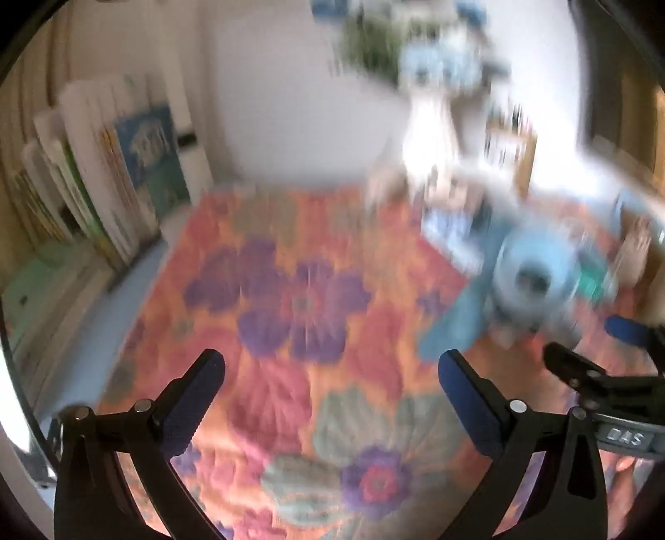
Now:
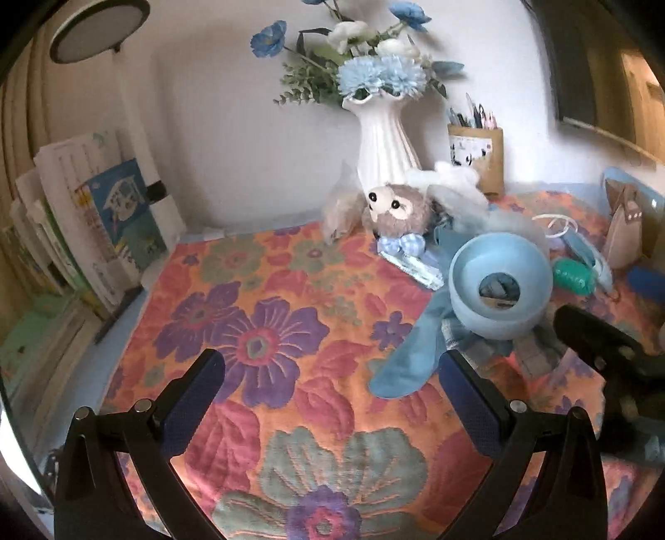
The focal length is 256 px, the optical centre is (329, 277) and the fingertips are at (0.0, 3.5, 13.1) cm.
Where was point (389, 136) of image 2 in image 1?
[439, 121]
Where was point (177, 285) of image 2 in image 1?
[205, 237]
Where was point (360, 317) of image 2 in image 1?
[404, 287]
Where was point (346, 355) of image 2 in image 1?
[393, 321]
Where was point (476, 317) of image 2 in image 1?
[511, 304]
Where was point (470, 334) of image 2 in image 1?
[501, 316]
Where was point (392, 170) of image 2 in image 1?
[437, 152]
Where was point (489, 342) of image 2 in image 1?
[519, 326]
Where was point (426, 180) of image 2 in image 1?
[468, 168]
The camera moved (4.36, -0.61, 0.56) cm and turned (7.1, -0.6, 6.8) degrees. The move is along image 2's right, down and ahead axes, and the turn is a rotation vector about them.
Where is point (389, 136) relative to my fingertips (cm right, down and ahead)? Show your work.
Same point in image 1: (439, 121)
Lens distortion: too large to triangulate
Estimated depth ≈ 26.3 cm
Right of the camera ≈ 7.1 cm
Down from the camera ≈ -16.6 cm
From the fingertips = (right, down, depth) - fingertips = (7.1, -16.6, 26.3) - (0.0, 3.5, 13.1) = (7.1, -20.1, 13.2) cm
Between the fingers? no
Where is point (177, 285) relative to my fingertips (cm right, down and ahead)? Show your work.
Same point in image 1: (205, 237)
Lens distortion: too large to triangulate
Estimated depth ≈ 29.5 cm
Right of the camera ≈ -20.1 cm
Down from the camera ≈ 1.0 cm
From the fingertips = (right, down, depth) - fingertips = (-20.1, 1.0, 29.5) - (0.0, 3.5, 13.1) = (-20.1, -2.5, 16.4) cm
Between the fingers? no
